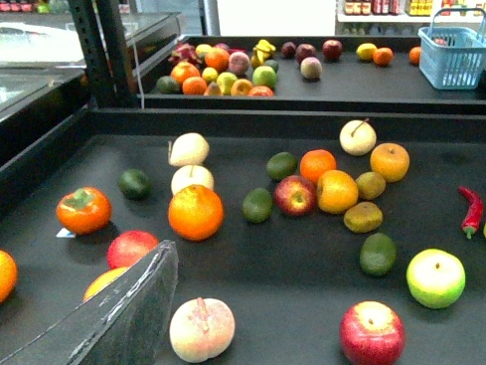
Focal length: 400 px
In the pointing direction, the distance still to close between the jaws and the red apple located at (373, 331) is 244 millimeters.
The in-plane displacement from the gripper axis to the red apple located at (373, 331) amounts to 77 millimeters right and 348 millimeters down.
